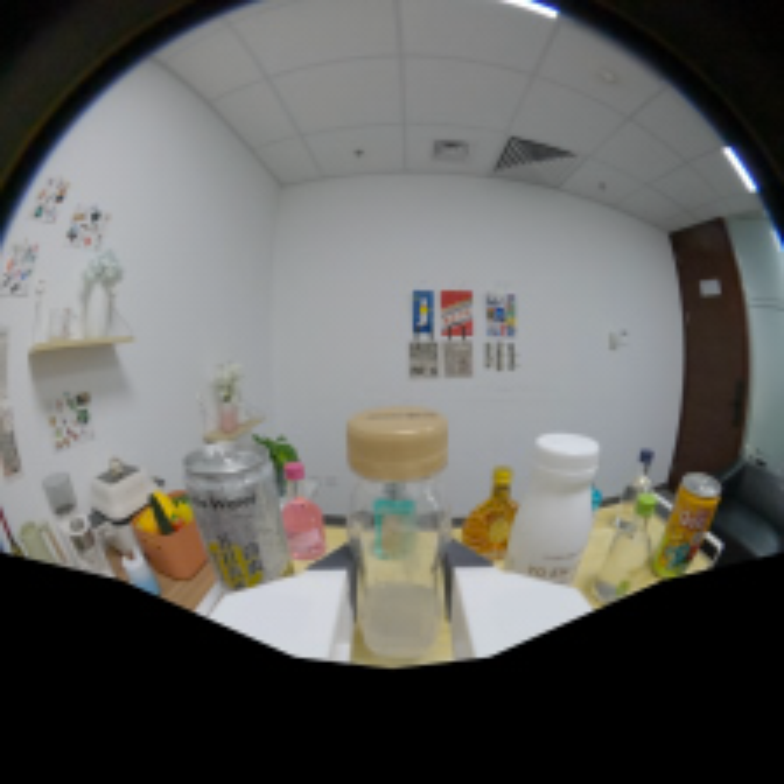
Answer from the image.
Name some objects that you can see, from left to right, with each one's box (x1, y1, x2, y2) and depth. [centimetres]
- orange pot: [133, 514, 206, 581], 50.3 cm
- green plant: [214, 364, 242, 402], 124.7 cm
- green plant: [252, 434, 298, 494], 135.6 cm
- pink liquid bottle: [284, 462, 326, 560], 25.8 cm
- amber liquid bottle: [462, 466, 518, 560], 25.2 cm
- white plastic bottle: [504, 434, 598, 584], 13.7 cm
- clear bottle with blue cap: [612, 448, 654, 528], 24.8 cm

